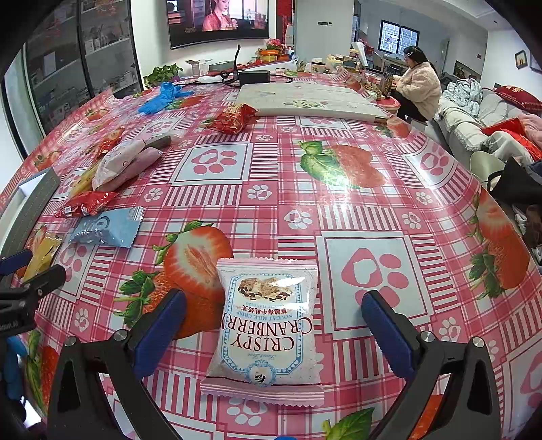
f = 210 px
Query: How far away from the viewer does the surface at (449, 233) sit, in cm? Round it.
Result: approximately 13 centimetres
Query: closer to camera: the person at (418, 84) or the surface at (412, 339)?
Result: the surface at (412, 339)
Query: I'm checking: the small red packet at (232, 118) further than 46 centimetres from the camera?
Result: no
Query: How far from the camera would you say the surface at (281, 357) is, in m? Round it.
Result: approximately 0.08 metres
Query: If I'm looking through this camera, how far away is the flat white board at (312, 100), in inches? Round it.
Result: approximately 11 inches
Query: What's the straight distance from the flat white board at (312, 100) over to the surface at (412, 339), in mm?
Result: approximately 332 millimetres
